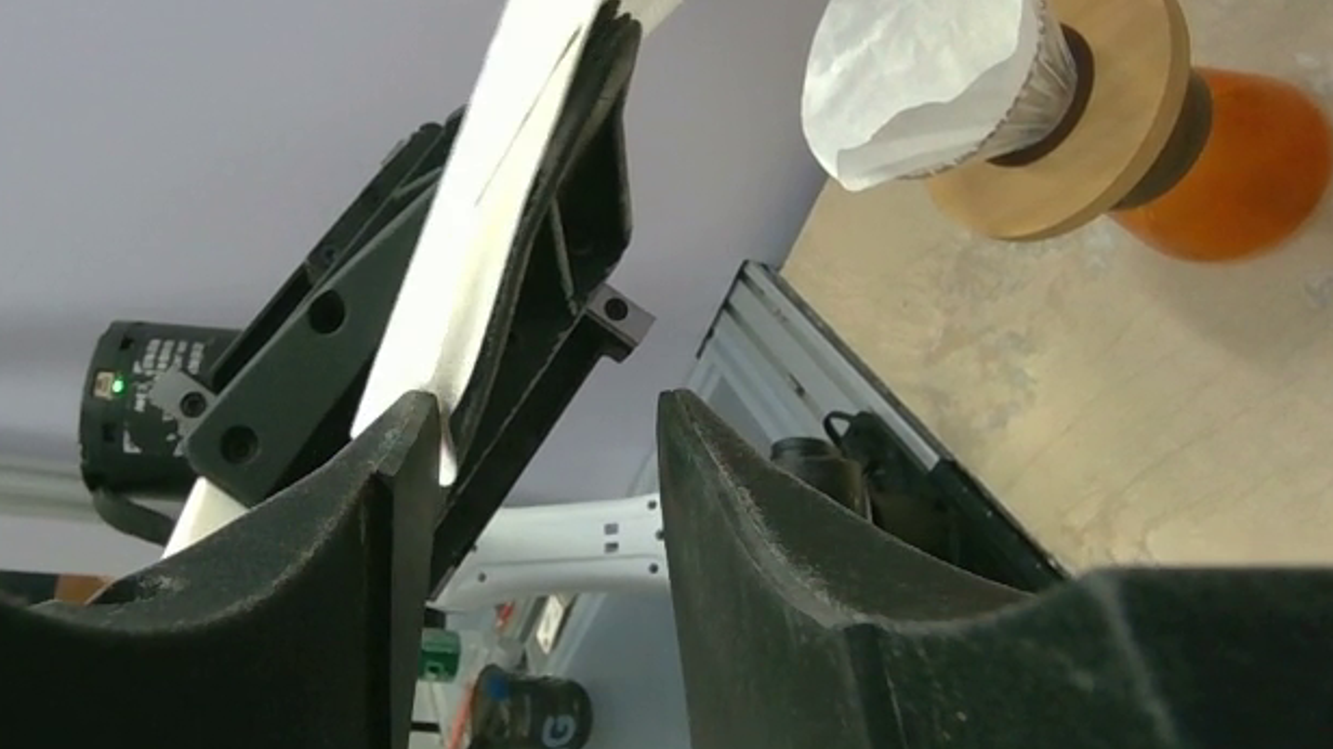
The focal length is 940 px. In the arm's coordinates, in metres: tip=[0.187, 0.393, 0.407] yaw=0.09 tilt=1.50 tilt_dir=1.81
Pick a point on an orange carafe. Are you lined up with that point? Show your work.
Orange carafe: at (1243, 198)
Going straight down, the gripper lands: right of the picture
Error right in the picture ≈ -0.043 m
Error up in the picture ≈ 0.182 m
Picture right, in the arm's axes = (cos(yaw), sin(yaw)) = (cos(0.09), sin(0.09)) = (0.996, 0.090)
Picture up, in the arm's axes = (-sin(yaw), cos(yaw)) = (-0.090, 0.996)
Move = error right * picture right + error up * picture up = -0.043 * (0.996, 0.090) + 0.182 * (-0.090, 0.996) = (-0.059, 0.177) m
Target = tip + move = (0.187, 0.393) + (-0.059, 0.177) = (0.128, 0.570) m
Length of the move = sqrt((-0.059)^2 + 0.177^2) = 0.187 m
Lined up (within 0.02 m)? 0.187 >= 0.02, so no
